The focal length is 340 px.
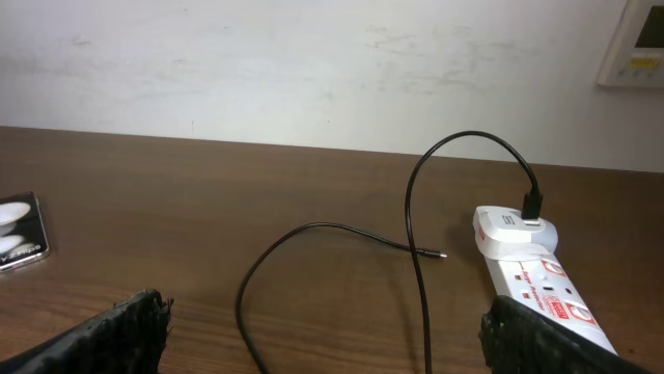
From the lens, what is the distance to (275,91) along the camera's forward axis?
0.593 metres

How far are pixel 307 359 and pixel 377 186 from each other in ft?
0.964

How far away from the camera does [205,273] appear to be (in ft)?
1.134

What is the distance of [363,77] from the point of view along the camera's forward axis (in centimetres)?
56.2

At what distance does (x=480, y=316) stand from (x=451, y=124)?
1.192ft

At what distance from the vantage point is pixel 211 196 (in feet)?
1.567

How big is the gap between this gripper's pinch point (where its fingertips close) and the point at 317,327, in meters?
0.215

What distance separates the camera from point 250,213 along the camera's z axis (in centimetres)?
44.2

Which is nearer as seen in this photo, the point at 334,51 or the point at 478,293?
the point at 478,293

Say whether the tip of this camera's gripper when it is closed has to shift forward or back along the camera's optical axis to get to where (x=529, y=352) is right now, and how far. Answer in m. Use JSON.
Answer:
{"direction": "back", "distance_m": 0.019}

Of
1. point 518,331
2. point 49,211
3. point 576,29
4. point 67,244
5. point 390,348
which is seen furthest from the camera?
point 576,29

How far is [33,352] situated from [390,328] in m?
0.271

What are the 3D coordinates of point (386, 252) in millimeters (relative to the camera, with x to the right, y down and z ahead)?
(64, 75, 378)

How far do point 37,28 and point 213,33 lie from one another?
32.8 centimetres

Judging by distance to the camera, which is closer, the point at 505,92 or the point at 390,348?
the point at 390,348

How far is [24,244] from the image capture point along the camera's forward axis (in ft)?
1.210

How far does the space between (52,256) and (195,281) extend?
171 millimetres

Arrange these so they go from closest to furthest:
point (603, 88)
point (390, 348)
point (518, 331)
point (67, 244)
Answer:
point (518, 331) < point (390, 348) < point (67, 244) < point (603, 88)

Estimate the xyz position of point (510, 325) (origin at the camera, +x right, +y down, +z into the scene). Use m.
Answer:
(0.045, 0.035, 0.083)

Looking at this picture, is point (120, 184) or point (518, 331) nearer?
point (518, 331)

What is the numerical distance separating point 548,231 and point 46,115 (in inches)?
34.83

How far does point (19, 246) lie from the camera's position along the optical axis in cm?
36.5

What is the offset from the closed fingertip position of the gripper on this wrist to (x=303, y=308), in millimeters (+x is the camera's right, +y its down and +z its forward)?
(-23, 77, 215)

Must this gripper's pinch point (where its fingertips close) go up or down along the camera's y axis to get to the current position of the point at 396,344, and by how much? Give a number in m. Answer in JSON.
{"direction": "down", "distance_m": 0.096}

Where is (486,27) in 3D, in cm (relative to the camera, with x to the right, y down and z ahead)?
(23.6, -23.9, 50.3)

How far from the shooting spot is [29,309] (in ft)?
0.993

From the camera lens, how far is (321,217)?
1.436 feet
